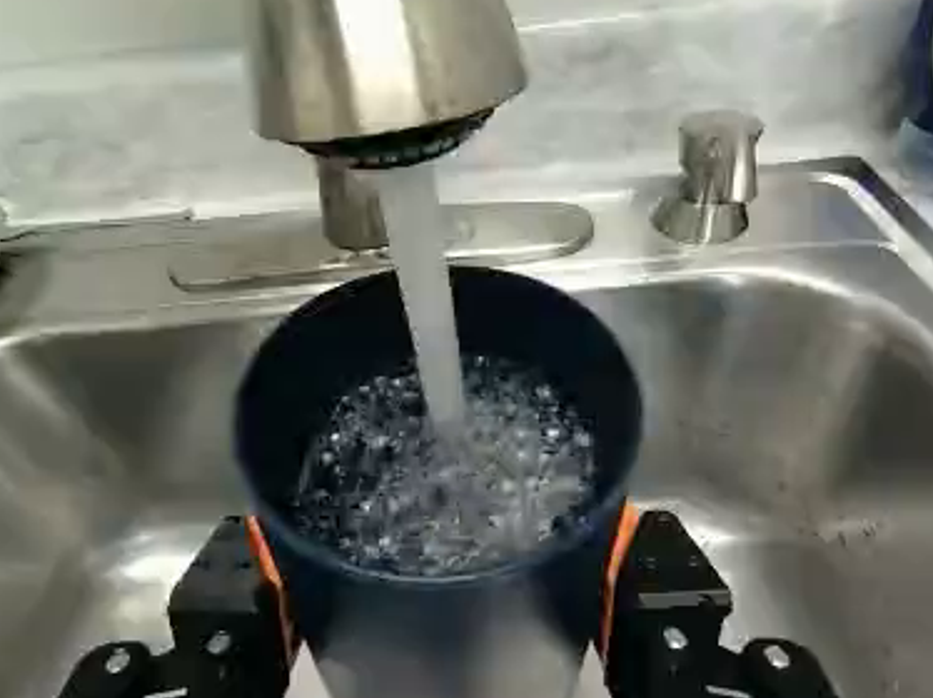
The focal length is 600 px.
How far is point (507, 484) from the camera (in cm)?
13.1
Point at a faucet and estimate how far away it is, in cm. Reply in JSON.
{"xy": [704, 208], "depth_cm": 33.6}
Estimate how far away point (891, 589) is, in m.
0.305
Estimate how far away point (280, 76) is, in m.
0.102
